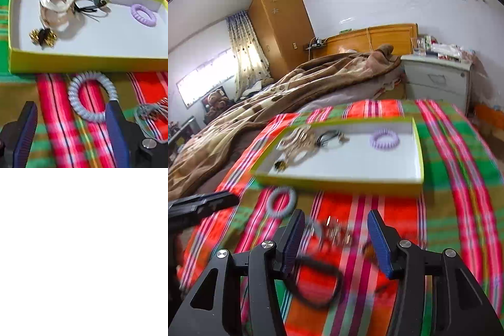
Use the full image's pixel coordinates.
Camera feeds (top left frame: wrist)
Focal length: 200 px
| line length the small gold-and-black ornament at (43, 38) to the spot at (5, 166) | 16.1 centimetres |
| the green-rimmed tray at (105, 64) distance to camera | 20.7 centimetres |
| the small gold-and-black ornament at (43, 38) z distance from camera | 20.7 centimetres |
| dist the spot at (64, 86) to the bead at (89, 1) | 17.0 centimetres |
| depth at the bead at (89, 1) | 29.4 centimetres |
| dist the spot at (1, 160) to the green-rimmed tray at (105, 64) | 15.5 centimetres |
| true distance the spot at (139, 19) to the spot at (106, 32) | 8.4 centimetres |
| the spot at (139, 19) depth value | 30.6 centimetres |
